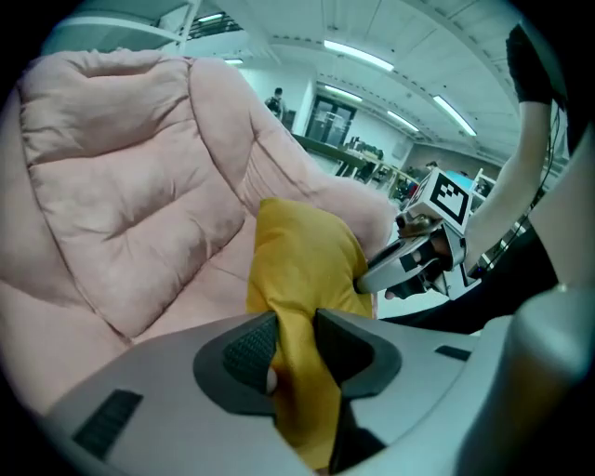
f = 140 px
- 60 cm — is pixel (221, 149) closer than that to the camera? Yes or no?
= yes
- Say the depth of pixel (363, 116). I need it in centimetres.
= 375.9
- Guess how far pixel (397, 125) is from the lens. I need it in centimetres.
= 340.5
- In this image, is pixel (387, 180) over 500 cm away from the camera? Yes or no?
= no
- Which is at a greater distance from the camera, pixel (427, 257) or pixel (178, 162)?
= pixel (178, 162)
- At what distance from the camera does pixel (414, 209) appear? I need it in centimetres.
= 15.8
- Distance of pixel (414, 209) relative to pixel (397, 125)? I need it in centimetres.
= 599.6
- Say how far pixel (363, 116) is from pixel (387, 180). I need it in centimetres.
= 293.7
